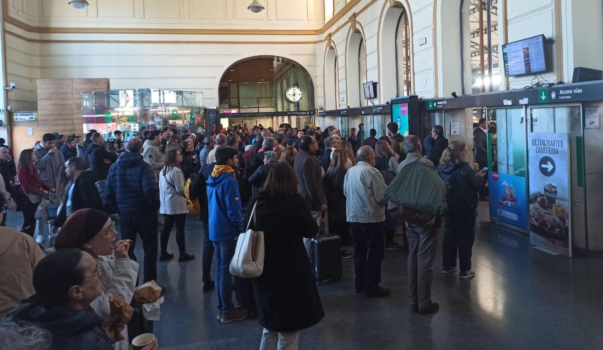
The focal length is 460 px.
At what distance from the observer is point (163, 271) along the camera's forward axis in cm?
600

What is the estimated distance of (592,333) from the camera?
3824 mm

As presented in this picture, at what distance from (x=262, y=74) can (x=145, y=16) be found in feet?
26.4

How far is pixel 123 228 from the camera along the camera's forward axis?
16.5ft

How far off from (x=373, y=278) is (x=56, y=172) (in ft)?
22.1

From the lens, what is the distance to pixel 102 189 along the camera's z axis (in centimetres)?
745

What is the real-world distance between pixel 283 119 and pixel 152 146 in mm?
17100

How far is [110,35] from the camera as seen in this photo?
779 inches

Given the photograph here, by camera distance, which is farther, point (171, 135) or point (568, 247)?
point (171, 135)

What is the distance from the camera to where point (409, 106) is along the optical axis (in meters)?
10.7

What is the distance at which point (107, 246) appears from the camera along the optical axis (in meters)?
2.33

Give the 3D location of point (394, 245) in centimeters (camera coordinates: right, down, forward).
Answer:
(135, 103, 670)

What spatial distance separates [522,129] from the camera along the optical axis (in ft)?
23.0

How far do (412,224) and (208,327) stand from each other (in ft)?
7.02

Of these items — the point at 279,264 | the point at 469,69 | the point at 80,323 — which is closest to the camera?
the point at 80,323

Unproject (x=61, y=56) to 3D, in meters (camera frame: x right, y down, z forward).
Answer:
(-10.11, -5.00, 19.36)

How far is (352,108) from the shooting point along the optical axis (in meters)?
16.3

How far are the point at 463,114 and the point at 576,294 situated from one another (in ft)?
18.2

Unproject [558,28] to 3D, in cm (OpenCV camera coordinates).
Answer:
(354, -202, 632)

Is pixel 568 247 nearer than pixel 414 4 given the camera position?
Yes

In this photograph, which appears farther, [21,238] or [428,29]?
[428,29]

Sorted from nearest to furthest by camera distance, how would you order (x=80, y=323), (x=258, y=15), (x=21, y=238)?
(x=80, y=323), (x=21, y=238), (x=258, y=15)

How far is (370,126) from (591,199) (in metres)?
9.39
